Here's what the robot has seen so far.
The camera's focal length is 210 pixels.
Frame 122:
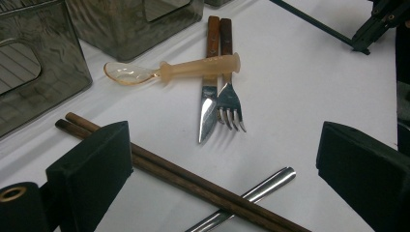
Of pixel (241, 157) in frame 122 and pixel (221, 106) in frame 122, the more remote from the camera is pixel (221, 106) in frame 122.
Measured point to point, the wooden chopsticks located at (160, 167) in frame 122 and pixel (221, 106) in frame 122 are 0.079 m apart.
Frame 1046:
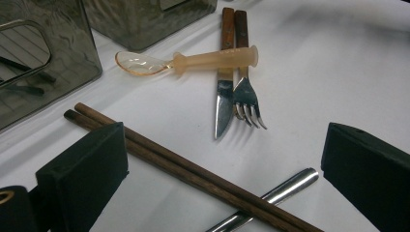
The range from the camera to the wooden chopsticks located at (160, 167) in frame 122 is 0.147 m.
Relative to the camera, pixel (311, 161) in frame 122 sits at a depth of 0.169 m.
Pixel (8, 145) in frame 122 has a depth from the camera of 0.148 m.
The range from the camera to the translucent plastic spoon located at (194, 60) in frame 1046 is 0.193 m.
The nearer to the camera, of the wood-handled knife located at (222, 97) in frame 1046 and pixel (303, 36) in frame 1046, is the wood-handled knife located at (222, 97) in frame 1046.
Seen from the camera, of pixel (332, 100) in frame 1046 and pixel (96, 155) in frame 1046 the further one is pixel (332, 100) in frame 1046.
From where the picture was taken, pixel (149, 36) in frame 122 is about 0.226 m away.
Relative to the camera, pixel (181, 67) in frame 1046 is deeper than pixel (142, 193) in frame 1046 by 0.064 m.
